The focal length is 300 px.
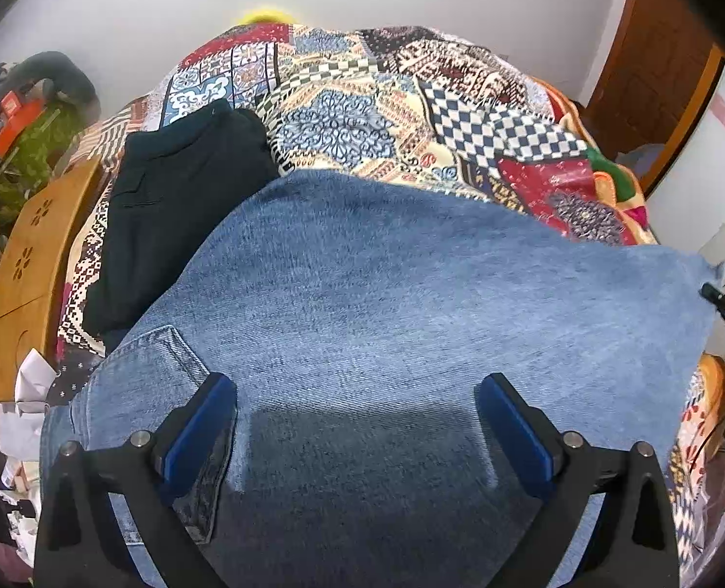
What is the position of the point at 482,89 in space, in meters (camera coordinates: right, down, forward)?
(0.174, -0.294, 0.330)

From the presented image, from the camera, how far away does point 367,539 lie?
81 millimetres

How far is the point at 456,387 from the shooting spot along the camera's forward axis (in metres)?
0.119

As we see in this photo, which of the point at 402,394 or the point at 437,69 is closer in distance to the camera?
the point at 402,394

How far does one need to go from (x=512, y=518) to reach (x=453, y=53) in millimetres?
579

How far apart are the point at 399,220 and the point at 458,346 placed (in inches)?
2.86

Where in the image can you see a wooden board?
[33, 269]

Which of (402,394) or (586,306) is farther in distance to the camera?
(586,306)

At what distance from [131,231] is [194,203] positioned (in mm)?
100

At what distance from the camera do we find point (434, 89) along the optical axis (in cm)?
30.0

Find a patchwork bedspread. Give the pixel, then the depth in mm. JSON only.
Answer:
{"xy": [354, 100], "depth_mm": 265}

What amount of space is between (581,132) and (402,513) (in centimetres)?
50.2

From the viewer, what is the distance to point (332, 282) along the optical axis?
0.462 feet

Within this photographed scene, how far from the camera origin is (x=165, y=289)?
0.214 m

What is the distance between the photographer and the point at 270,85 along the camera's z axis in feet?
1.221

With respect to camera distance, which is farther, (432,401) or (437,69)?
(437,69)

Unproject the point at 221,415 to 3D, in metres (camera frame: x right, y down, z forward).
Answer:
(-0.051, 0.044, 0.093)

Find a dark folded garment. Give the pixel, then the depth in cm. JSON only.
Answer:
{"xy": [179, 206], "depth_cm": 22.5}

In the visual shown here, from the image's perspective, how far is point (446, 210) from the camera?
6.58 inches

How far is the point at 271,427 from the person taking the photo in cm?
10.6
